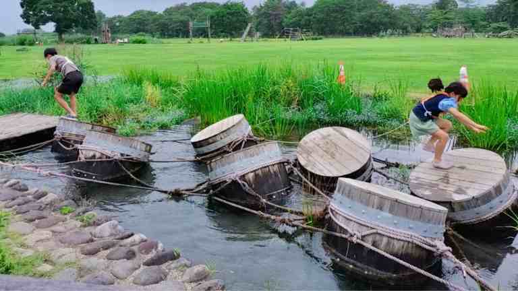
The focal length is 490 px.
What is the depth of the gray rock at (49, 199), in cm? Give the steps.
Edge pixels: (37, 201), (59, 200)
Physical size ≈ 26.6 cm
Size in the image = √((59 − 37)² + (201 − 200)²) = 22 px
Distance from the camera = focal length × physical size ÷ size in the image = 490 × 26.6 ÷ 22 = 592.5 cm
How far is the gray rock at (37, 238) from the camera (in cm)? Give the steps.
Edge pixels: (24, 242), (50, 231)
Physical size ≈ 27.3 cm
Size in the image = √((50 − 24)² + (242 − 231)²) = 28 px
Distance from the camera = focal length × physical size ÷ size in the image = 490 × 27.3 ÷ 28 = 477.8 cm
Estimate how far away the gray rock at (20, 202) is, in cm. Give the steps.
Edge pixels: (5, 205), (32, 198)
Physical size ≈ 32.2 cm
Size in the image = √((32 − 5)² + (205 − 198)²) = 28 px
Distance from the camera = focal length × physical size ÷ size in the image = 490 × 32.2 ÷ 28 = 563.5 cm
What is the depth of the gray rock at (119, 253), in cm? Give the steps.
Edge pixels: (106, 255), (136, 253)
Physical size ≈ 26.4 cm
Size in the image = √((136 − 106)² + (255 − 253)²) = 30 px
Distance from the camera = focal length × physical size ÷ size in the image = 490 × 26.4 ÷ 30 = 431.2 cm
